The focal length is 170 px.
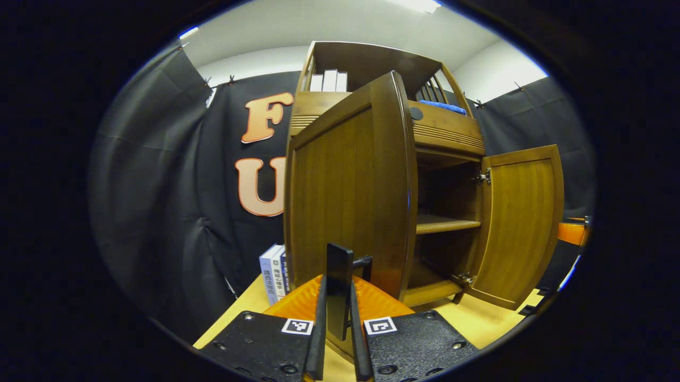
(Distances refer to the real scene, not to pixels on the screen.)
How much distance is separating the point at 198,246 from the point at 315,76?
0.53 meters

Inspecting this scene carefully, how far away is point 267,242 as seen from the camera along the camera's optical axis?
406mm

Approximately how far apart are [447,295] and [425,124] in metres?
0.32

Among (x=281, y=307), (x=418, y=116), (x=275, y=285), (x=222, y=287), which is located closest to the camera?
(x=281, y=307)

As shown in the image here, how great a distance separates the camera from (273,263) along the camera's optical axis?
0.23 metres

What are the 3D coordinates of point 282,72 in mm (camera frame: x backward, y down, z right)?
(-379, -427, -174)

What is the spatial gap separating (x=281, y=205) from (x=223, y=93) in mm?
471

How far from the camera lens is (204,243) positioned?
34.3 centimetres

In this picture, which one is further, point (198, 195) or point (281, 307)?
point (198, 195)

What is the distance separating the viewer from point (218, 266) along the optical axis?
0.36 meters

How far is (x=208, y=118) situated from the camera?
353 mm

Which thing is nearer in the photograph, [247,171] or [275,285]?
[275,285]

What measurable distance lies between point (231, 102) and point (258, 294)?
579mm

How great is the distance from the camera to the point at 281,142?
15.39 inches

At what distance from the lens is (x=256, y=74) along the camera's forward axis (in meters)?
0.38

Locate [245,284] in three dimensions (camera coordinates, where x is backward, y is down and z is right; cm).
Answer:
(-39.7, 32.1, -28.8)

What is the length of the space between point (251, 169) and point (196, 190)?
0.18m

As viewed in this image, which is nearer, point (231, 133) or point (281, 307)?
point (281, 307)

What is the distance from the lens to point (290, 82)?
15.00 inches

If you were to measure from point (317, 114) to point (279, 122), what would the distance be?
0.800 feet

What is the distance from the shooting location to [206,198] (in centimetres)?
36.2

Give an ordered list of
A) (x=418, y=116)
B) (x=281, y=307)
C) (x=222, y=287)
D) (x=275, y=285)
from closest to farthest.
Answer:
1. (x=281, y=307)
2. (x=418, y=116)
3. (x=275, y=285)
4. (x=222, y=287)

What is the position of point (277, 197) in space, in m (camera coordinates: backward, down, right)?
(-0.402, 0.012, -0.152)
